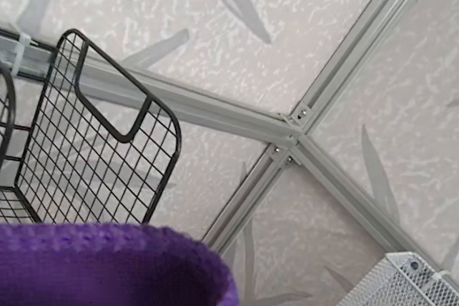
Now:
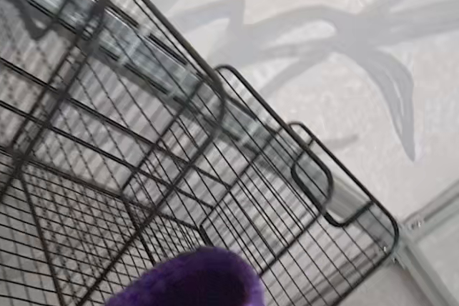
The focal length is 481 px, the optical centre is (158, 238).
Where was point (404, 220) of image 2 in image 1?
[288, 114]
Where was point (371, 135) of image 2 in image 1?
[204, 25]
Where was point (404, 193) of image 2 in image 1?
[276, 83]
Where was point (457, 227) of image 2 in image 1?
[345, 104]
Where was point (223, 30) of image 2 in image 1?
out of view
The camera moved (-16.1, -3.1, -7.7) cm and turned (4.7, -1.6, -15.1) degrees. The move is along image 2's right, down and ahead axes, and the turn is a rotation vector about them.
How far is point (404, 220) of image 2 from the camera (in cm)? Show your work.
Same point in image 1: (288, 114)
Lens distortion: small, but non-square pixels can throw off triangulation
Depth by eye ≈ 81.1 cm
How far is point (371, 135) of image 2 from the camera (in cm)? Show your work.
Same point in image 1: (204, 25)
Lens distortion: small, but non-square pixels can throw off triangulation
Depth by eye ≈ 62.3 cm
